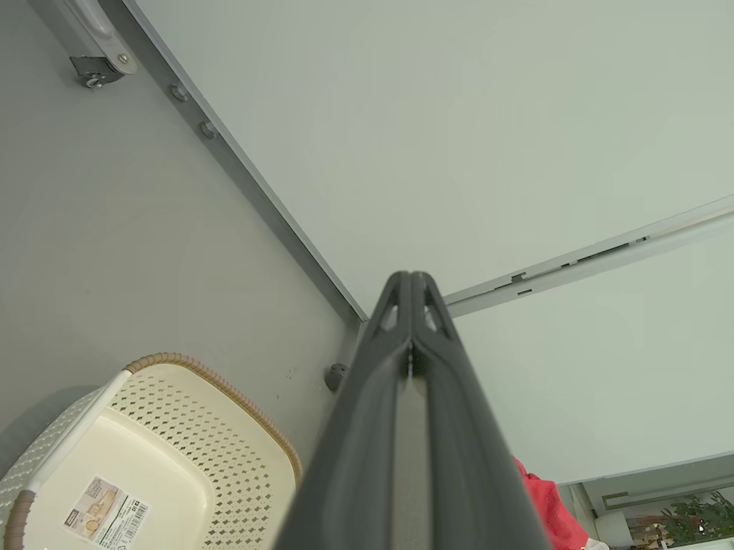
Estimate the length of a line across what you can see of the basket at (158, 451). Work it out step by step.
True size ≈ 29.6 cm
Opposite edges: (24, 451), (295, 451)
Apparent size = 295 − 24 = 271 px
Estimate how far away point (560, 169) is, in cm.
76.2
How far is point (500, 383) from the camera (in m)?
1.136
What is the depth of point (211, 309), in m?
0.679
